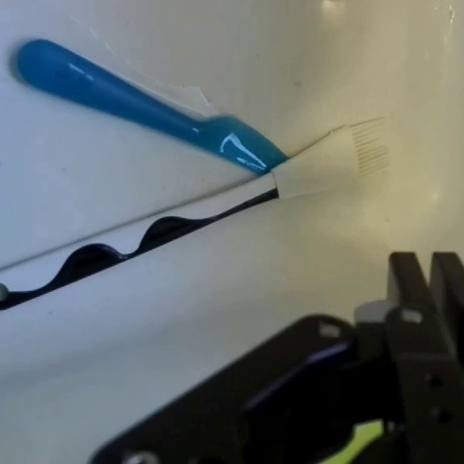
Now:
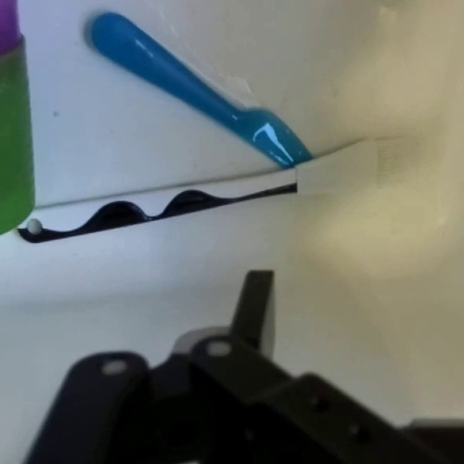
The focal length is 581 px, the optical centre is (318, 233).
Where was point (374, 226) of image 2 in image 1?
[366, 218]
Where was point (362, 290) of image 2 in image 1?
[367, 288]
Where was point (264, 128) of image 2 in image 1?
[229, 137]
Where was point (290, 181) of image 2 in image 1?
[270, 187]
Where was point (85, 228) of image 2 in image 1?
[56, 282]
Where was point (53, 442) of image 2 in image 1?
on the gripper
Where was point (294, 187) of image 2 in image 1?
[274, 192]
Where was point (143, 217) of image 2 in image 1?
[118, 257]
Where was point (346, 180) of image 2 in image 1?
[327, 174]
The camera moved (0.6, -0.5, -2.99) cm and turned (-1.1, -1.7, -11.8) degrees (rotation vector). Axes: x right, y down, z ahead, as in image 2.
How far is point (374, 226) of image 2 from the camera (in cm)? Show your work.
Same point in image 1: (366, 218)
Lens distortion: small
Corrected for the turn = (366, 218) rotated by (1.1, 1.7, 11.8) degrees = (387, 219)
Shift in x = 387 − 374 = 13 px
Pixels from centre = 387 − 318 = 69 px
Depth = (focal length × move right − pixels from centre × move ahead) / shift = (581 × 0.6 − 69 × (-2.99)) / 13 = (348.6 − (-206.31)) / 13 = 554.91 / 13 = 42.7 cm
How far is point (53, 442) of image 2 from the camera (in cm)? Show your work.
Same point in image 1: it moves with the camera, so can't triangulate
Estimated depth ≈ 8.9 cm
